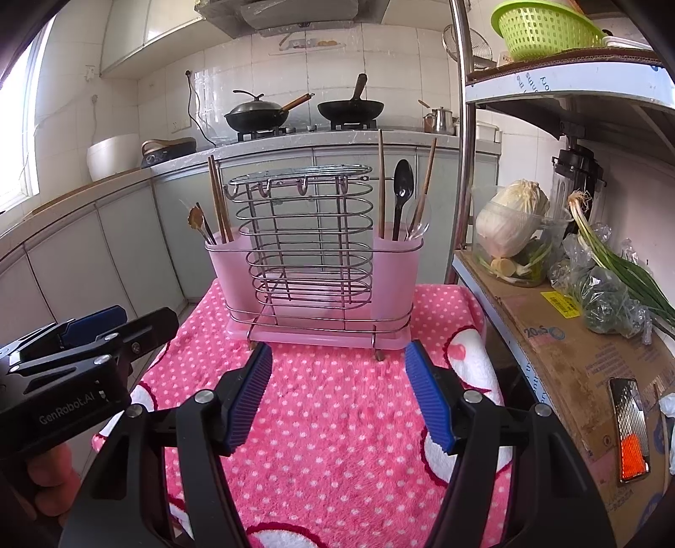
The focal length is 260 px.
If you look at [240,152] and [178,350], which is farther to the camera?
[240,152]

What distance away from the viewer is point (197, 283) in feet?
3.99

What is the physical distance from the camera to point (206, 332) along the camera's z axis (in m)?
0.40

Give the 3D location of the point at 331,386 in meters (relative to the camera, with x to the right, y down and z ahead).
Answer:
(-0.009, 0.137, 0.310)

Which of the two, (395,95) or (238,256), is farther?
(395,95)

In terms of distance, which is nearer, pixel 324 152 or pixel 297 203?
pixel 324 152

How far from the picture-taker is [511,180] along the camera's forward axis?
82.3cm

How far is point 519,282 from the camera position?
41.8 cm

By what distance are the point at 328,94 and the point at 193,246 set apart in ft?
3.66

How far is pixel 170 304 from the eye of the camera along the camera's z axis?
1134 millimetres

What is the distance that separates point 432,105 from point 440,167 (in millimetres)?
685

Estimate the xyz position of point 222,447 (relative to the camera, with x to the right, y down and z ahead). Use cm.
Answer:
(-3.5, 5.1, 6.0)

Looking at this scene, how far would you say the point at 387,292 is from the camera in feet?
0.99

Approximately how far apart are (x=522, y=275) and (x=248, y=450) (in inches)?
20.93

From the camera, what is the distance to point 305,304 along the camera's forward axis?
393 millimetres

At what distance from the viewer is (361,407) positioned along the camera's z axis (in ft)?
0.91

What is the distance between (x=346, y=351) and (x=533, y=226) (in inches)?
16.11

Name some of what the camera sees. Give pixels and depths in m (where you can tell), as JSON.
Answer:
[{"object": "clear spoon", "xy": [422, 221]}, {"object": "black spoon", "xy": [403, 190], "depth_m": 0.294}]
